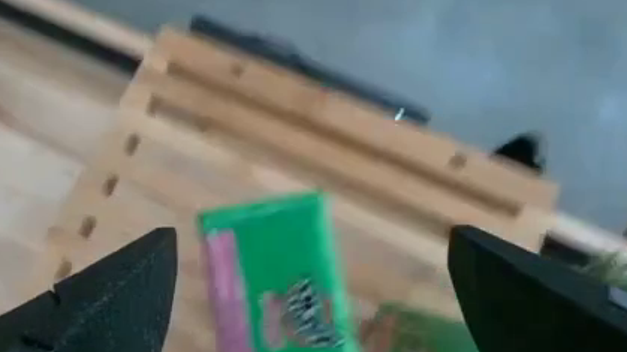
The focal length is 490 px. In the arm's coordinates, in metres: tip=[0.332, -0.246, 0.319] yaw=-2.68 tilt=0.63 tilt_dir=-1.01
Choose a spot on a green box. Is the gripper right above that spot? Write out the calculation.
Green box: at (279, 297)
Going straight down, the gripper lands at: (317, 256)
Gap right in the picture ≈ -0.012 m
Gap up in the picture ≈ -0.012 m
Picture right, in the arm's axes = (cos(yaw), sin(yaw)) = (cos(-2.68), sin(-2.68)) = (-0.895, -0.445)
Picture up, in the arm's axes = (-sin(yaw), cos(yaw)) = (0.445, -0.895)
Move = gap right × picture right + gap up × picture up = -0.012 × (-0.895, -0.445) + (-0.012) × (0.445, -0.895) = (0.005, 0.016) m
Goal = tip + move = (0.332, -0.246) + (0.005, 0.016) = (0.337, -0.230) m
Length of the move = √(0.005² + 0.016²) = 0.017 m
Lined up (within 0.02 m)? 0.017 < 0.02, so yes
